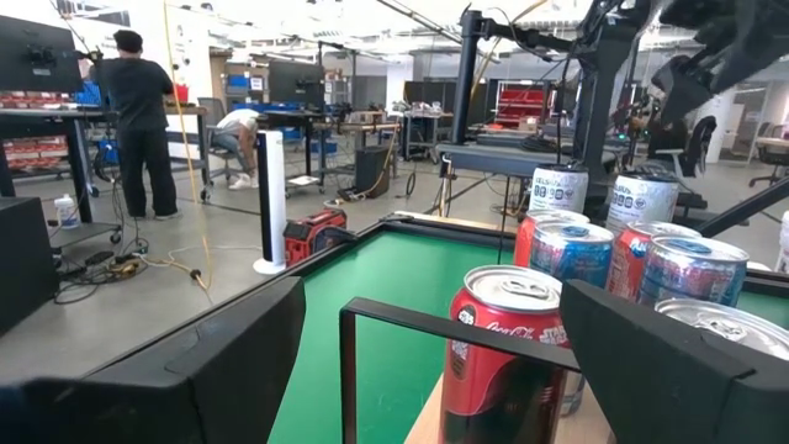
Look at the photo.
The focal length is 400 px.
lateral move to align with the silver can at pixel (645, 195):
218 mm right
fingers to the silver can at pixel (645, 195) forward along the gripper's pointing direction:
258 mm
